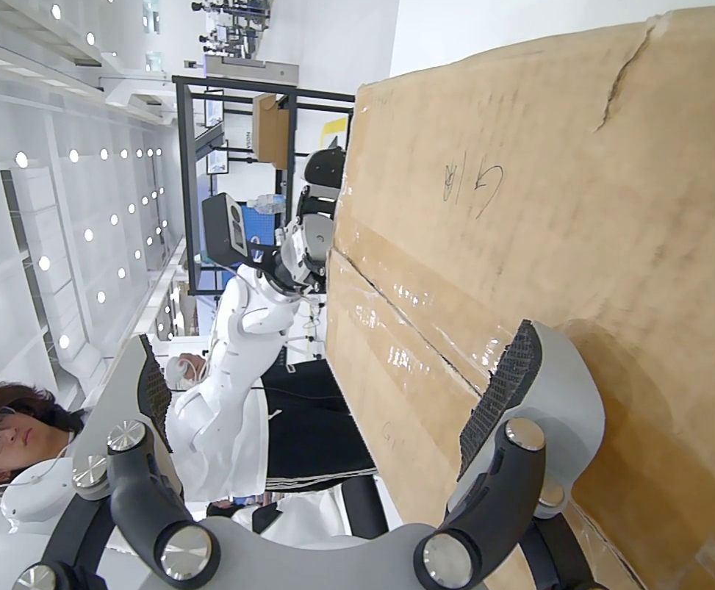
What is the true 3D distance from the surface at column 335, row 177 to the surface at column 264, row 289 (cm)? As the crow flies, the surface at column 335, row 177 to the surface at column 264, row 289 is 16.3cm.
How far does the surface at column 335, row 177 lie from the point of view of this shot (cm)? The surface at column 335, row 177 appears at a camera distance of 36.4cm.
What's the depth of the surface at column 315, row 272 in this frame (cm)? From the lens, the surface at column 315, row 272 is about 36.9cm away.
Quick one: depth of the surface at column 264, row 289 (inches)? The distance from the camera to the surface at column 264, row 289 is 17.1in.
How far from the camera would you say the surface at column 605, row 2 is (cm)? The distance from the camera to the surface at column 605, row 2 is 24.5cm.
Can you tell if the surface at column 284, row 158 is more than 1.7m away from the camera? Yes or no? No
